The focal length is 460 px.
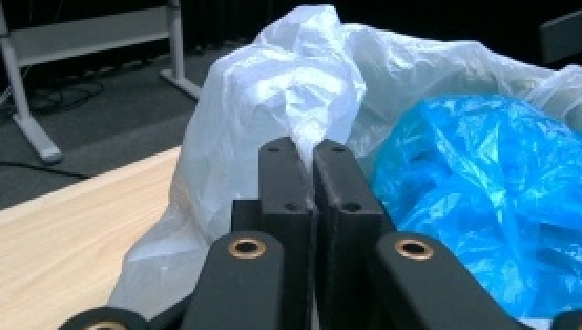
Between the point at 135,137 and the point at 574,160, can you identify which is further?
the point at 135,137

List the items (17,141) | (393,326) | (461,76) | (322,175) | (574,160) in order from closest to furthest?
1. (393,326)
2. (322,175)
3. (574,160)
4. (461,76)
5. (17,141)

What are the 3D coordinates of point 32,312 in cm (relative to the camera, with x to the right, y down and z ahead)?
(-20.0, 11.4, 34.4)

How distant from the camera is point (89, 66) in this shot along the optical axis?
2.359m

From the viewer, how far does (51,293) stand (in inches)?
14.19

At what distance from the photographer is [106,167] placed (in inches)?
67.14

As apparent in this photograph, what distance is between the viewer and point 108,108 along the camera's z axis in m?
2.083

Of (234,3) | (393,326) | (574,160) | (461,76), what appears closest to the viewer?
(393,326)

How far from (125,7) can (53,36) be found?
16.41 inches

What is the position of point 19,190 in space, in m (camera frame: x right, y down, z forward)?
(-0.957, 0.090, 1.550)

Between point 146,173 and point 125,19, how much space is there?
1754 millimetres

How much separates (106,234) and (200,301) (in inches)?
15.70

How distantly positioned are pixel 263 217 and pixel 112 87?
2.423 metres

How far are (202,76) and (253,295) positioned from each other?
247.3 centimetres

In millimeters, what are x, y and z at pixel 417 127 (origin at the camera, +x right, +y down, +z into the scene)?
(64, -20, 237)

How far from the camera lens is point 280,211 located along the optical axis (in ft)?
0.265

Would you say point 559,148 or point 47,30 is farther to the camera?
point 47,30

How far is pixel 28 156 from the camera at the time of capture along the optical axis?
1717 millimetres

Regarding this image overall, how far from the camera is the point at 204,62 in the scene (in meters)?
2.609

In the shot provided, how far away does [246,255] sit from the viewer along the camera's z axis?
0.070 m

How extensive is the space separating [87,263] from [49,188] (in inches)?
53.62

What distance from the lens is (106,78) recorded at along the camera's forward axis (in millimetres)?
2360

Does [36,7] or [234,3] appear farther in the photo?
[234,3]
